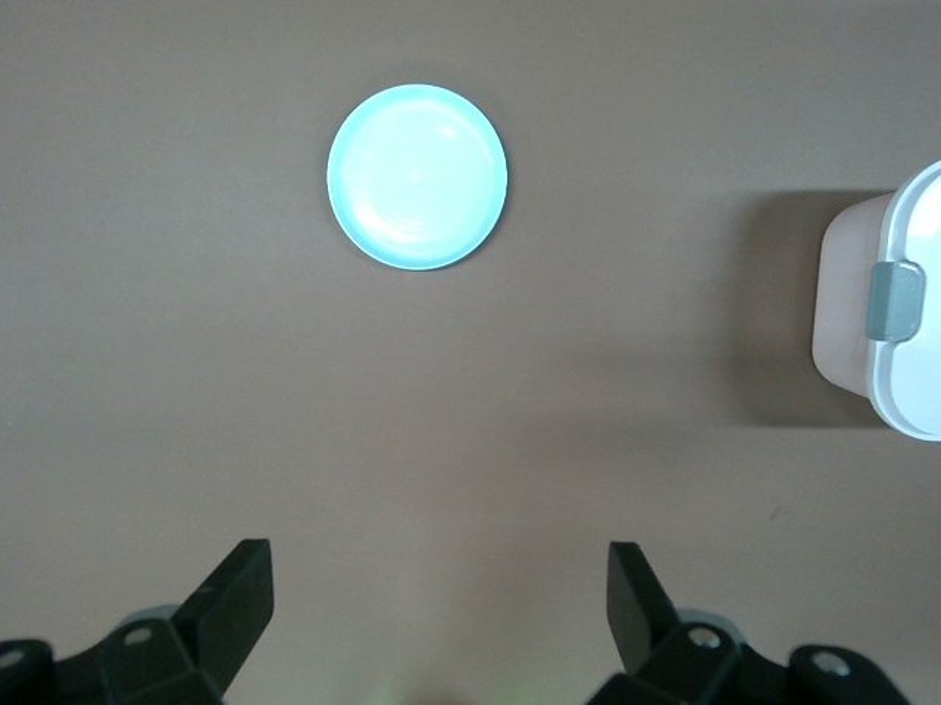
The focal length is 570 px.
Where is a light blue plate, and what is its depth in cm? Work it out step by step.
Position in the image: (416, 168)
Edges: (416, 85), (416, 269)
Apparent span = 269 - 85 = 184 px
Physical span ≈ 18.4 cm
Depth = focal length × physical span / apparent span = 570 × 18.4 / 184 = 57.0 cm
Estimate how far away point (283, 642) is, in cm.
67.6
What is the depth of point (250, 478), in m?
0.648
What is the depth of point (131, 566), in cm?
66.4
